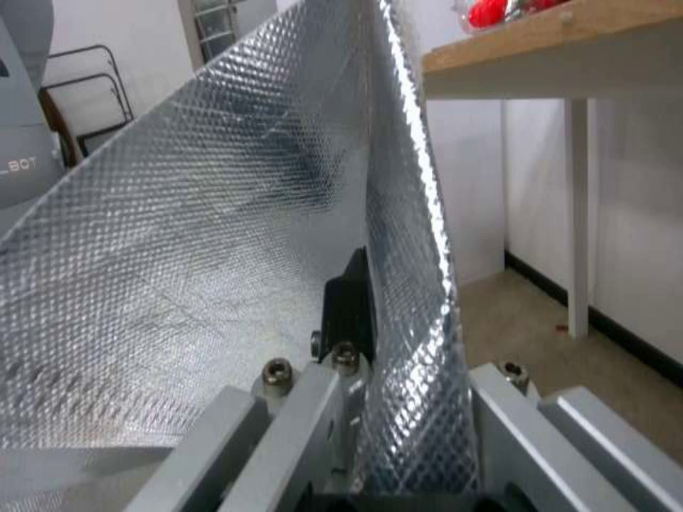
which is deeper the point at (644, 70) or the point at (545, 254) It's the point at (545, 254).
depth from camera for the point at (79, 73) Around 235.1 cm.
Give the depth of the point at (664, 282) relative to the camera. 87.4 cm, roughly.
Work out how far the point at (66, 306) is from the camera's viewpoint. 13.7 cm.
Where along the depth axis is the point at (477, 76), counting from the camera? Looks like 42.9 cm.
distance from the point at (477, 76) to the point at (644, 70)? roughly 19.6 cm
